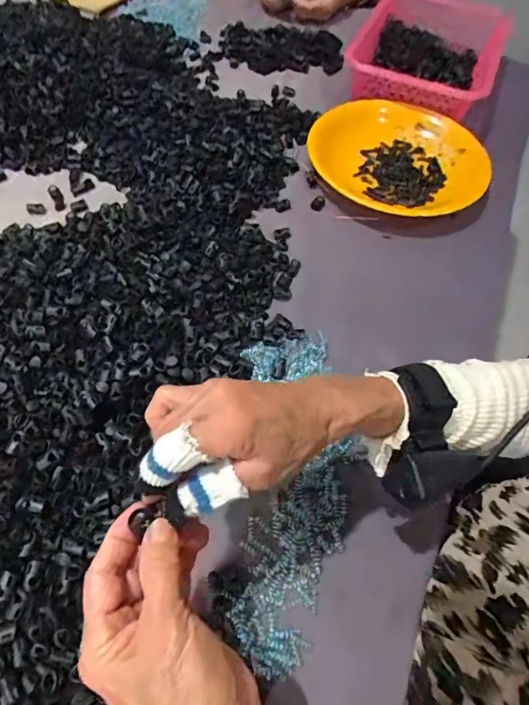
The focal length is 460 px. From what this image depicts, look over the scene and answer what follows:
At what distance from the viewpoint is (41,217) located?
569 millimetres

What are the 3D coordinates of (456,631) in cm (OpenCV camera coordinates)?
(13.3, 19.3, 31.5)

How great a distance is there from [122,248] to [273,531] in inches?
13.39

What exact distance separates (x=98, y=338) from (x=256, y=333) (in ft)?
0.52

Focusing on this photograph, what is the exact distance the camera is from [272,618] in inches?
14.04

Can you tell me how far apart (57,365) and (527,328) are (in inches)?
59.21

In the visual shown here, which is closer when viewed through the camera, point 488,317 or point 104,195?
point 104,195

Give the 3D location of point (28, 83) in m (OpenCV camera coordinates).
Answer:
(-0.330, -0.376, 0.638)

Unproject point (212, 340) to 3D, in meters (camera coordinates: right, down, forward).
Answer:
(-0.052, -0.012, 0.453)

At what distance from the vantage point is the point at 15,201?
22.97 inches

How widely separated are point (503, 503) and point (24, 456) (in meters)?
0.38

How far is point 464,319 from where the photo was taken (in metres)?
1.40

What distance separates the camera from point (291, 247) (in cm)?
57.0

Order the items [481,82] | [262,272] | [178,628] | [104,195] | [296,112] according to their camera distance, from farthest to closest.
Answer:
[481,82] > [296,112] > [104,195] > [262,272] > [178,628]

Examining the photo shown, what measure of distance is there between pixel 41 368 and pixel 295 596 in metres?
0.30

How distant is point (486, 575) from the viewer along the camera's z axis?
1.110 ft

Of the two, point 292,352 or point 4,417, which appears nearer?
point 4,417

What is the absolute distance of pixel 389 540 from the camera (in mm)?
426

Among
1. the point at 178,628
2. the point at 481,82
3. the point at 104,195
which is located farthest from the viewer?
the point at 481,82

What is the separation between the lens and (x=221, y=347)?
0.45 metres

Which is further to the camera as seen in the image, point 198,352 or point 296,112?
point 296,112

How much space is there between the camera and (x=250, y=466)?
0.827 feet

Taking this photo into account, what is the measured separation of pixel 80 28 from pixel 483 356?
1386mm
